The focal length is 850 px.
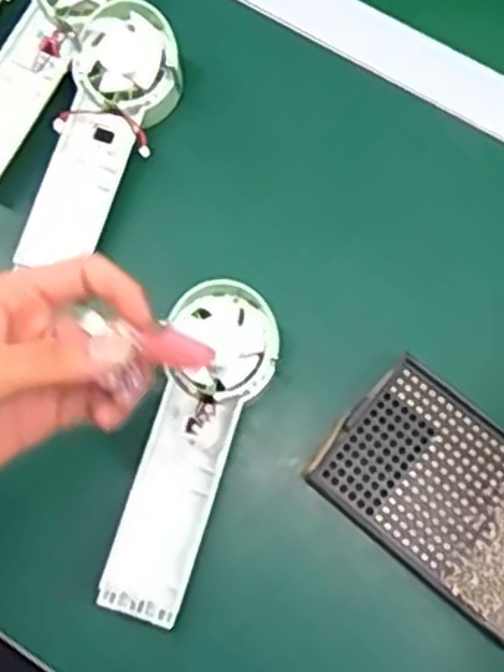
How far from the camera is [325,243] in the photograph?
1.739ft

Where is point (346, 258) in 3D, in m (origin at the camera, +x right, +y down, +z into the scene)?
(0.059, -0.049, 0.530)

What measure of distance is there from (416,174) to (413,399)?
141 mm

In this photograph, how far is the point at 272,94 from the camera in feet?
1.710

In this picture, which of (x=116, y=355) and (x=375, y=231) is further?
(x=375, y=231)

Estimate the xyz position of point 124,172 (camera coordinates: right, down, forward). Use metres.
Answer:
(-0.078, -0.099, 0.511)

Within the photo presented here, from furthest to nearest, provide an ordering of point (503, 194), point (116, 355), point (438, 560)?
1. point (503, 194)
2. point (438, 560)
3. point (116, 355)

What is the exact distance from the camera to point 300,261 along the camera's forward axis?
533 millimetres

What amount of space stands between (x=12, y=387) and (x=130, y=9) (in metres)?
0.268

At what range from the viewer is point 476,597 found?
452mm

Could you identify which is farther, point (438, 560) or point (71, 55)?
point (71, 55)

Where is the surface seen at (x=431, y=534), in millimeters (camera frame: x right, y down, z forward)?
(95, 104, 462)

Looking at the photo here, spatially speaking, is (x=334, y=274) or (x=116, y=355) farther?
(x=334, y=274)

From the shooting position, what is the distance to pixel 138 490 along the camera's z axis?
465mm

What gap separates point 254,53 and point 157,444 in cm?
24.5

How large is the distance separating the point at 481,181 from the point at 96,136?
23.9 cm

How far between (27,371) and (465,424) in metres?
0.246

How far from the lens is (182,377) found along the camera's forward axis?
46.9 cm

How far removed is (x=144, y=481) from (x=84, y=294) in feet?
0.441

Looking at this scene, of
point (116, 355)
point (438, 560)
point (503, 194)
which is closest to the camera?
point (116, 355)

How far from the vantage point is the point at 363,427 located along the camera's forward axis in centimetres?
47.7

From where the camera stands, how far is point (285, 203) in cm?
53.0

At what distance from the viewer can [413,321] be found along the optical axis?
531 mm
